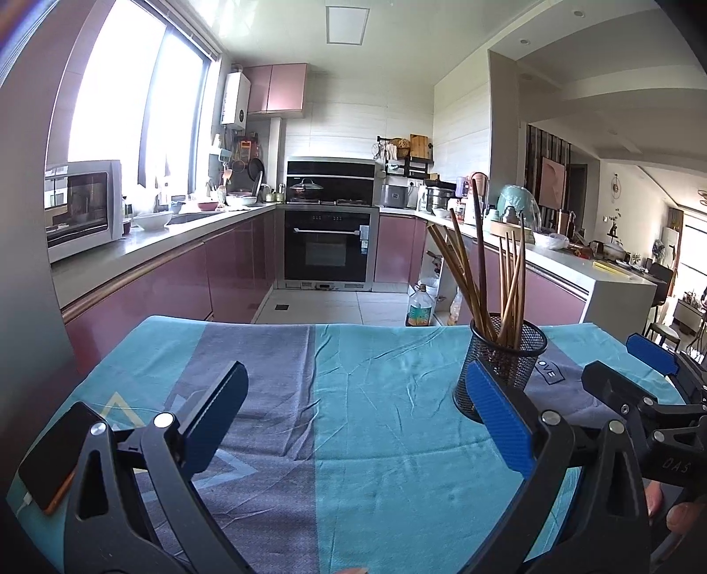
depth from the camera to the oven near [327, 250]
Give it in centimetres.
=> Around 240.9 cm.
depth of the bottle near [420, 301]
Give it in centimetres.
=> Around 184.4 cm.
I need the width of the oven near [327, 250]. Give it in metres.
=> Close to 0.859 m.
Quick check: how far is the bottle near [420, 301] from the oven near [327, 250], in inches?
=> About 39.2 in.
